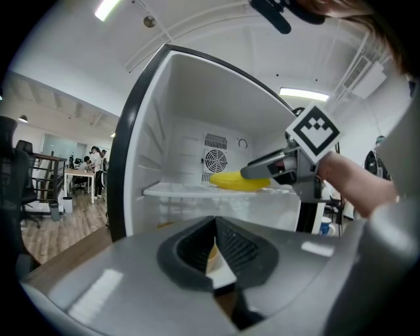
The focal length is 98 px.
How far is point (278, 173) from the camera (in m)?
0.16
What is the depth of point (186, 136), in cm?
32.5
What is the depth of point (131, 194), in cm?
9.0
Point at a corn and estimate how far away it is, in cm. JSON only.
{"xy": [237, 182], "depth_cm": 22.2}
